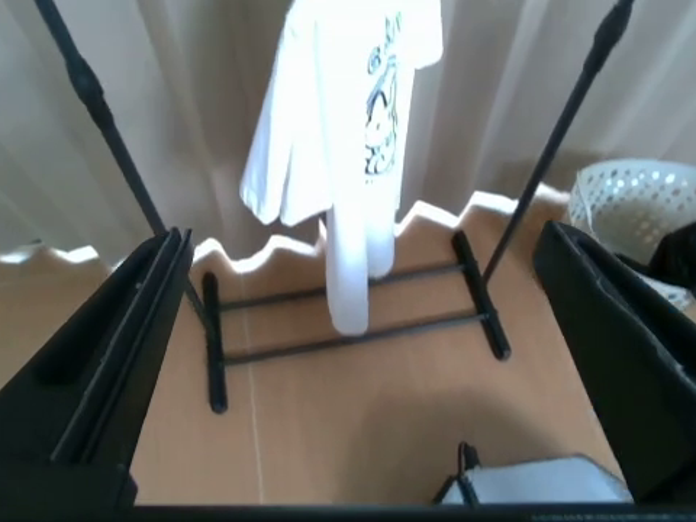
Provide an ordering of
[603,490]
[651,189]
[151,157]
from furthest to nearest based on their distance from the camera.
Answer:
[651,189] > [151,157] > [603,490]

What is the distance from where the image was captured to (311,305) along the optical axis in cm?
137.1

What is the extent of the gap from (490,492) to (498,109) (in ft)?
2.691

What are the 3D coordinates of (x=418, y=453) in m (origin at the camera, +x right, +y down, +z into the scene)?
(0.171, 0.464, 1.160)

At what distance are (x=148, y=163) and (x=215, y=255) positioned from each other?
42.8 centimetres

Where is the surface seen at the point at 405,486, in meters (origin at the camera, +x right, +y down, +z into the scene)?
(0.134, 0.525, 1.116)

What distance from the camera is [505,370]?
128.0 cm

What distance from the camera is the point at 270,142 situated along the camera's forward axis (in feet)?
1.582

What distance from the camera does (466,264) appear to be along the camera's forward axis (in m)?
1.418

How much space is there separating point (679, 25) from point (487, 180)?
55.3 cm

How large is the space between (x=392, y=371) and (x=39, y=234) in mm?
1071

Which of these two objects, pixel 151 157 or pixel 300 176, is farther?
pixel 151 157

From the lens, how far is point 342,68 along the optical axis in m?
0.442

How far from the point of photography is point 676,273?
1.096 metres

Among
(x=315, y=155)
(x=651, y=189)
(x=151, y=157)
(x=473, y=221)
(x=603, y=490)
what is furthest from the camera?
(x=473, y=221)

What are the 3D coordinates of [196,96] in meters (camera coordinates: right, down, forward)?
(-0.302, -0.330, 0.943)

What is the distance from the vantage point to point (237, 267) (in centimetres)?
144.0

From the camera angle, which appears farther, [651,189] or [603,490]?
[651,189]

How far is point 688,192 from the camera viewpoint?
1.267m

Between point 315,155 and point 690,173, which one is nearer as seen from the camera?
point 315,155

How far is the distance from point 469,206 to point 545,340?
474 millimetres

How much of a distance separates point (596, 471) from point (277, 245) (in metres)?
0.993

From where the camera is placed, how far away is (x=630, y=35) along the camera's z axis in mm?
1058
